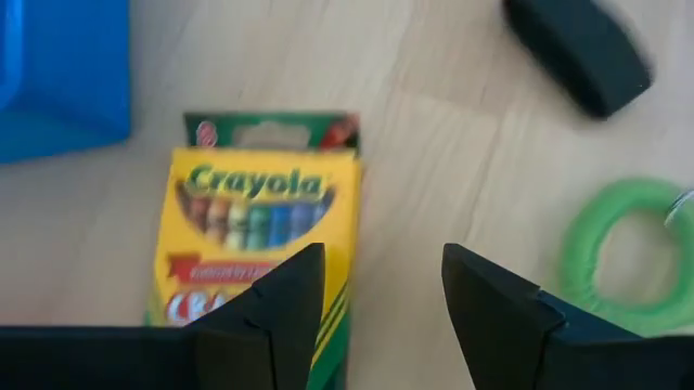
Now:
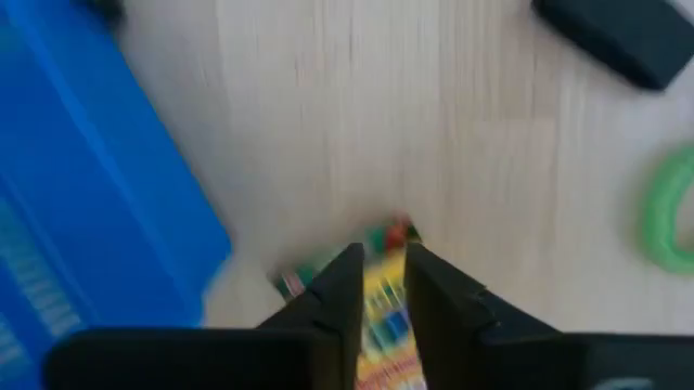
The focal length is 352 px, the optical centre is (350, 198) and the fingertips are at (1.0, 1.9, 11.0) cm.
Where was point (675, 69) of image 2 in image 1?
[623, 101]
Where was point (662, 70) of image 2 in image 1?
[611, 97]
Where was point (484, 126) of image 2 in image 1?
[428, 101]
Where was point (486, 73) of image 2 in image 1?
[444, 57]
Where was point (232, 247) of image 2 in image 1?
[133, 132]
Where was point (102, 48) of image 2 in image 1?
out of view
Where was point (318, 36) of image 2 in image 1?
out of view
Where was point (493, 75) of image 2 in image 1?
[451, 62]
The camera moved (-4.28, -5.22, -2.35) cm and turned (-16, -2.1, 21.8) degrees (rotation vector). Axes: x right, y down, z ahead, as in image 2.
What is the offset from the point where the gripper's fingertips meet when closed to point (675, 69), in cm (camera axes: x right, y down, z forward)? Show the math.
Match in image 1: (623, 101)
Lens distortion: small
Corrected for the turn = (623, 101) rotated by (16, 2.1, -21.8) degrees = (608, -146)
Disparity in y = -146 − 69 = -215 px
Pixels from centre = -146 − 198 = -344 px
Depth = (focal length × move down − pixels from centre × move ahead) / disparity = (352 × (-5.22) − (-344) × (-2.35)) / (-215) = (-1837.44 − 808.4) / (-215) = -2645.84 / (-215) = 12.3 cm
Right of the camera = (x − centre x) × depth / focal length = (675 − 350) × 12.3 / 352 = 11.4 cm
Down from the camera = (y − centre y) × depth / focal length = (69 − 198) × 12.3 / 352 = -4.5 cm
From the fingertips = (right, down, depth) − fingertips = (11.4, -4.5, 12.3) − (1.0, 1.9, 11.0) = (10.4, -6.4, 1.3) cm
Between the fingers? no
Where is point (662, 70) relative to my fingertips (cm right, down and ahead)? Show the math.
Match in image 1: (611, 97)
Lens distortion: small
Corrected for the turn = (611, 97) rotated by (16, 2.1, -21.8) degrees = (592, -145)
Disparity in y = -145 − 70 = -215 px
Pixels from centre = -145 − 198 = -343 px
Depth = (focal length × move down − pixels from centre × move ahead) / disparity = (352 × (-5.22) − (-343) × (-2.35)) / (-215) = (-1837.44 − 806.05) / (-215) = -2643.49 / (-215) = 12.3 cm
Right of the camera = (x − centre x) × depth / focal length = (662 − 350) × 12.3 / 352 = 10.9 cm
Down from the camera = (y − centre y) × depth / focal length = (70 − 198) × 12.3 / 352 = -4.5 cm
From the fingertips = (right, down, depth) − fingertips = (10.9, -4.5, 12.3) − (1.0, 1.9, 11.0) = (9.9, -6.4, 1.3) cm
Between the fingers? no
